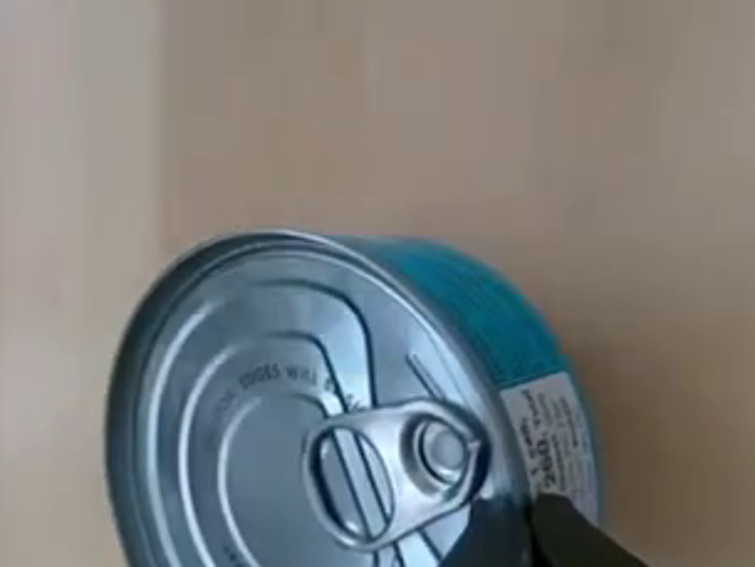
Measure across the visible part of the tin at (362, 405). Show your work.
Physical size ≈ 7.9 cm
Edge pixels: (129, 558), (523, 301)
Size in the image = sqrt((523 - 129)^2 + (558 - 301)^2) = 470 px
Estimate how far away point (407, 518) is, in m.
0.115
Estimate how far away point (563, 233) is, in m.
0.151
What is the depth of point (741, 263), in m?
0.142
